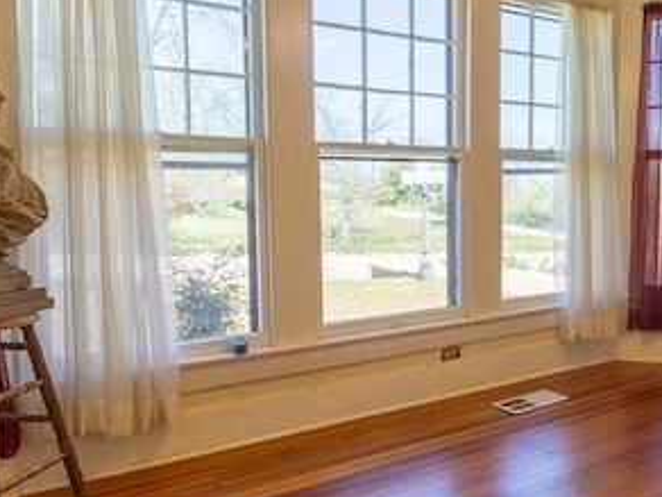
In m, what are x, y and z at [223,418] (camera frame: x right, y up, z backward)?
(-0.44, -0.74, -3.18)

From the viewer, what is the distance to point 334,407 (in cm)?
343

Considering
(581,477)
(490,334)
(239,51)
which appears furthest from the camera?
(490,334)

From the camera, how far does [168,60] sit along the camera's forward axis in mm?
3024

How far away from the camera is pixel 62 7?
2.71 metres

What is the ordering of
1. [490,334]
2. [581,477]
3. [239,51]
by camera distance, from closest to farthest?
[581,477], [239,51], [490,334]

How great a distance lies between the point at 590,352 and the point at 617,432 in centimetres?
122

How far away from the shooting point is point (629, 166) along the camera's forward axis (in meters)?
4.19

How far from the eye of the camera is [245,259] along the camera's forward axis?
3.26 m

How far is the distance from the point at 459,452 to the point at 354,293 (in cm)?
96

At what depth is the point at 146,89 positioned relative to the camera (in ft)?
9.35

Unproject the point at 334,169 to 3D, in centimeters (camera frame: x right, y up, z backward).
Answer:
(4, 38, -342)

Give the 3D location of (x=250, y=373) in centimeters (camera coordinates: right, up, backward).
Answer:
(-33, -55, -322)

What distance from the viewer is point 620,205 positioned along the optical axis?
4143mm

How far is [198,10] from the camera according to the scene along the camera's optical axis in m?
3.08

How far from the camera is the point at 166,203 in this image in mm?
3025

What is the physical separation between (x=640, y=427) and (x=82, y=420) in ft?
7.80

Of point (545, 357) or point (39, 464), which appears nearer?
point (39, 464)

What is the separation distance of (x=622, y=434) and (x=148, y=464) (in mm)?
2055

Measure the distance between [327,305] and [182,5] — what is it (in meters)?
1.46

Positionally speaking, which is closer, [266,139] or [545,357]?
[266,139]

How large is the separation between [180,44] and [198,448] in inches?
66.6

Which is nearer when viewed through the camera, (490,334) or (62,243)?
(62,243)
